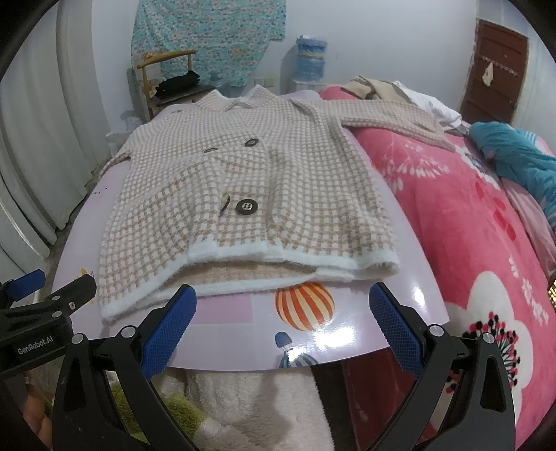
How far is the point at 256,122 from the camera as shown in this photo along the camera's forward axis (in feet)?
1.30

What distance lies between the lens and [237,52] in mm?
1306

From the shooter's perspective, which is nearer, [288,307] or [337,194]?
[288,307]

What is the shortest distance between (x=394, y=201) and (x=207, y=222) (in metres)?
0.26

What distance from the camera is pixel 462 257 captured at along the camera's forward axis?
0.662 feet

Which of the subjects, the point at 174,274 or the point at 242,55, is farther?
the point at 242,55

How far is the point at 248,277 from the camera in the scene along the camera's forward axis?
0.20 m

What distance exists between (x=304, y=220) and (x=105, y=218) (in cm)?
29.6

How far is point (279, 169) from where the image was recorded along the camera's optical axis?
0.29m

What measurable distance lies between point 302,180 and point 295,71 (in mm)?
1713

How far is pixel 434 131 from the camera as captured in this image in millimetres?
450

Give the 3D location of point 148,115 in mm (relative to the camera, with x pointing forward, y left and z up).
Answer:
(1403, 1160, 978)

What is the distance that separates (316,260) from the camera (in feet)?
0.65

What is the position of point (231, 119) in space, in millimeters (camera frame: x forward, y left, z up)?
(411, 109, 235)

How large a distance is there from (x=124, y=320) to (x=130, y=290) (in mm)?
34

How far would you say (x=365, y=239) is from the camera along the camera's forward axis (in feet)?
0.66

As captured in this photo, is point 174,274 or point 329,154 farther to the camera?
point 329,154

